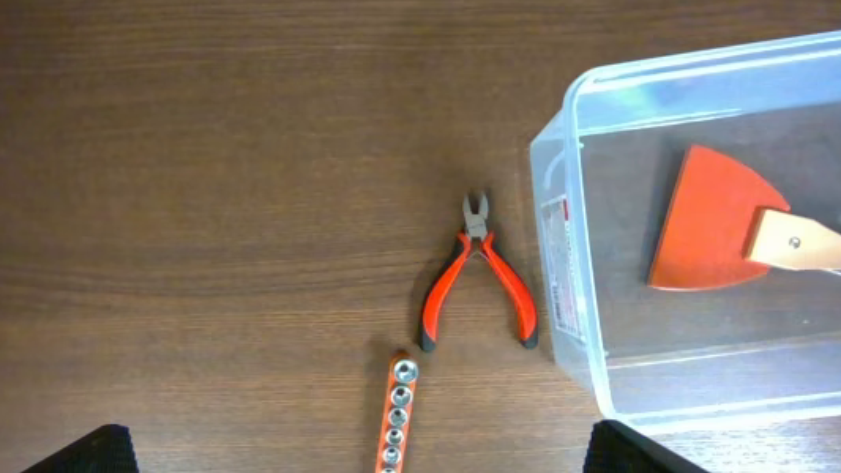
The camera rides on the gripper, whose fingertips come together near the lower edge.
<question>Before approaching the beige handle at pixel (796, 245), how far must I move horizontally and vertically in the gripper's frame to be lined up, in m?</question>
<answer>It's 0.284 meters right and 0.061 meters down in the gripper's frame.</answer>
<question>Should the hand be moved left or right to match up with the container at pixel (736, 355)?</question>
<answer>right</answer>
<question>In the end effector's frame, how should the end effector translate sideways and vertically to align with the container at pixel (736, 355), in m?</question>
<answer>The sideways and vertical offset from the gripper's axis to the container at pixel (736, 355) is 0.257 meters right and 0.137 meters down.</answer>
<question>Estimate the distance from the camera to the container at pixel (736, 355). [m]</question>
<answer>0.352 meters.</answer>
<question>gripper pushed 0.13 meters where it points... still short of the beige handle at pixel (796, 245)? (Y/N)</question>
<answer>Y</answer>
